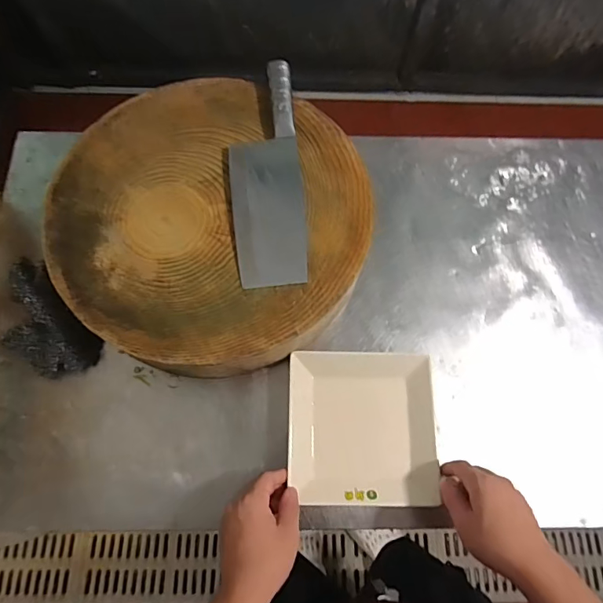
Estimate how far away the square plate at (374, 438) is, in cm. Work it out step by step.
Opposite edges: (364, 352), (364, 505)
Actual size: about 19.7 cm
Size in pixels = 505 - 352 = 153 px
Focal length: about 440 px
Depth = focal length * actual size / size in pixels = 440 * 19.7 / 153 = 56.7 cm
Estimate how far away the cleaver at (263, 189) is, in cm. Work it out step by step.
Opposite edges: (270, 61), (290, 284)
Actual size: about 29.5 cm
Size in pixels = sqrt((290 - 270)^2 + (284 - 61)^2) = 224 px
Depth = focal length * actual size / size in pixels = 440 * 29.5 / 224 = 57.9 cm
